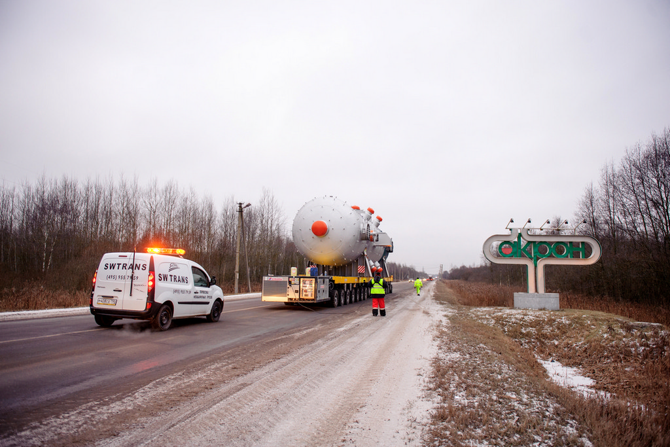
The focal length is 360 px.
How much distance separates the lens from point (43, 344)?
7023 millimetres

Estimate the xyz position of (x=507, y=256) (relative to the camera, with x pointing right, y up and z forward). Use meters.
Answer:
(7.58, -1.44, 15.84)

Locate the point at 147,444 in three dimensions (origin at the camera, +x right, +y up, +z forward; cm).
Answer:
(-165, -194, 317)

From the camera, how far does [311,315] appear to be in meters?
13.7

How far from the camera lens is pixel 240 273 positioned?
39.1m

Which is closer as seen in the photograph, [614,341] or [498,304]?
[614,341]

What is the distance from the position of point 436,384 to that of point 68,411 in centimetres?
441

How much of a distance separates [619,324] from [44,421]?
12604mm

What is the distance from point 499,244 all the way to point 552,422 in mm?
13168

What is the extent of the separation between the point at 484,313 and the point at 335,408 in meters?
11.6

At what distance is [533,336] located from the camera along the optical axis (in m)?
10.8

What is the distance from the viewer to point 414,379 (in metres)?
5.30

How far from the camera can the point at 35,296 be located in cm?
1455

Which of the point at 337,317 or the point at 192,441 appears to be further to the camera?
the point at 337,317

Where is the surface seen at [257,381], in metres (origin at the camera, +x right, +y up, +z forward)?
(-1.09, -2.22, 5.07)

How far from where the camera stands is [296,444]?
3254 mm

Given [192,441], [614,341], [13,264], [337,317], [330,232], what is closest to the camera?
[192,441]

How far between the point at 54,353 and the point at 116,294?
2.42 metres

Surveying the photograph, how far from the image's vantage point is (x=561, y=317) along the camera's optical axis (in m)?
11.9

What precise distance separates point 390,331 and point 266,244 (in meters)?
35.4

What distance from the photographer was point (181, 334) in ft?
28.3

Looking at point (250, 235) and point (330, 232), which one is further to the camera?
point (250, 235)

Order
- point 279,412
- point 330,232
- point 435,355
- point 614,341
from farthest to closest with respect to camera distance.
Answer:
point 330,232 > point 614,341 > point 435,355 > point 279,412
